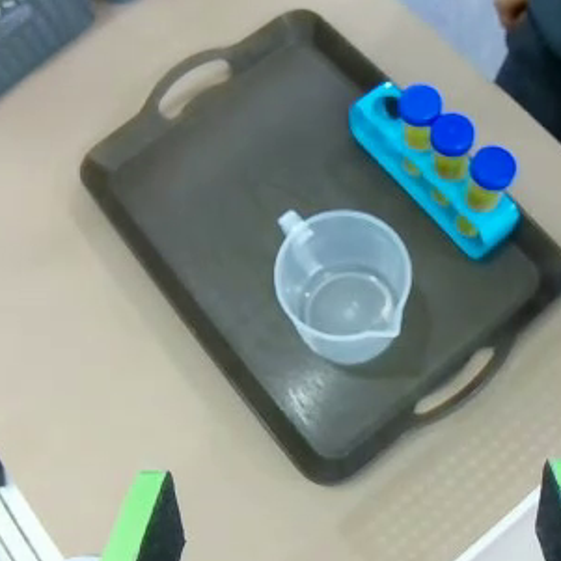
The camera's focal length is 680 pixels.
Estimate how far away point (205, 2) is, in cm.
69.8
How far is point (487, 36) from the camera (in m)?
1.726
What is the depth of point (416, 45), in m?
0.665
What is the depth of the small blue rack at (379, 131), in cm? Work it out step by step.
Actual size ≈ 17.5 cm
Opposite edges: (361, 98), (502, 239)
Apparent size = √((502 - 361)² + (239 - 98)²) = 199 px
Depth = focal length × actual size / apparent size = 680 × 17.5 / 199 = 59.8 cm
